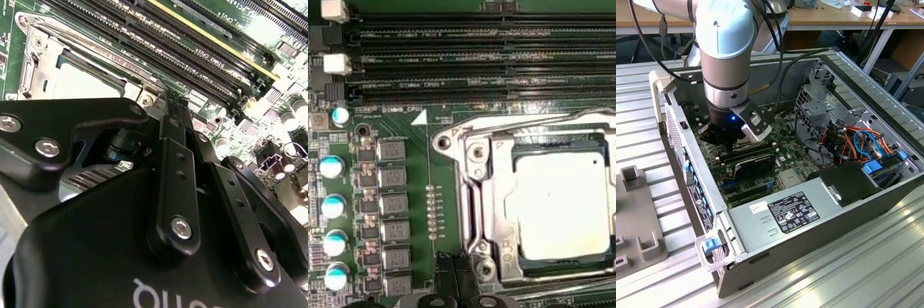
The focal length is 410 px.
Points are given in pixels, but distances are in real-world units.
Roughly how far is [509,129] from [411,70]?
48 millimetres

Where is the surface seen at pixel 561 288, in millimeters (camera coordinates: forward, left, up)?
(179, -42, -57)

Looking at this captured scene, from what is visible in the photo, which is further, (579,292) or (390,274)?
(579,292)

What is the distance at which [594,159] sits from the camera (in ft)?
0.575

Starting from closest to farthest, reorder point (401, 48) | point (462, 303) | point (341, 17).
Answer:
point (462, 303)
point (341, 17)
point (401, 48)

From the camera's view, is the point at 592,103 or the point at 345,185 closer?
the point at 345,185

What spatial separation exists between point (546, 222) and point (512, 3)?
0.094 meters

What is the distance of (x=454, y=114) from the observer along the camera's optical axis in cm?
17.0

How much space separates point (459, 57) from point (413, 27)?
2.3cm

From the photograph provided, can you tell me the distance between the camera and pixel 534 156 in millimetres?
170

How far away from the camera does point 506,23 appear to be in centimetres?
17.5

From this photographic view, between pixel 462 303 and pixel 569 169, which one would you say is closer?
pixel 462 303

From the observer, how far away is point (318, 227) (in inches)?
6.22

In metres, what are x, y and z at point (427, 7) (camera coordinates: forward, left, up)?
(0.168, 0.015, 0.062)

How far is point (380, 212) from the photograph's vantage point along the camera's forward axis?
161mm

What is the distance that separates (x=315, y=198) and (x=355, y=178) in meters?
0.017

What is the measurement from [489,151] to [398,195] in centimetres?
4.1

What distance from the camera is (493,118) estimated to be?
0.173 m

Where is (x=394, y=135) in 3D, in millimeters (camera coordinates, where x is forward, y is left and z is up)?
(165, 28, 7)

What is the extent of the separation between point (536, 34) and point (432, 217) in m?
0.090

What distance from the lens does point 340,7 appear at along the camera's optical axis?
14.1cm

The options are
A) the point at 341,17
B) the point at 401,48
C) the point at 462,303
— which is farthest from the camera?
the point at 401,48

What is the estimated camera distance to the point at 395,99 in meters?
0.164
